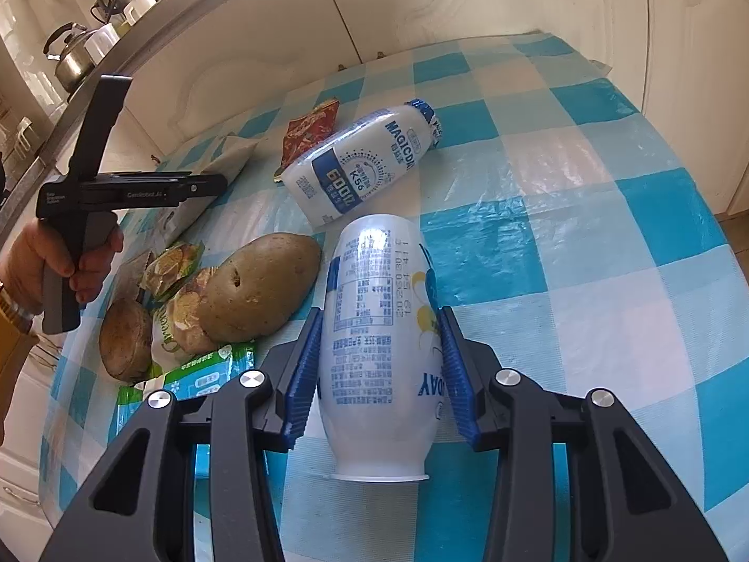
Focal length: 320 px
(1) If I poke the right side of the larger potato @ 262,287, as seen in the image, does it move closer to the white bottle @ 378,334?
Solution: No.
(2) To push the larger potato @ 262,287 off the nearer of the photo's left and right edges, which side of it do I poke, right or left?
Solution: Right.
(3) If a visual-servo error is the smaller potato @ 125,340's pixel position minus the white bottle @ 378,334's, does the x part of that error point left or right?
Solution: Left.
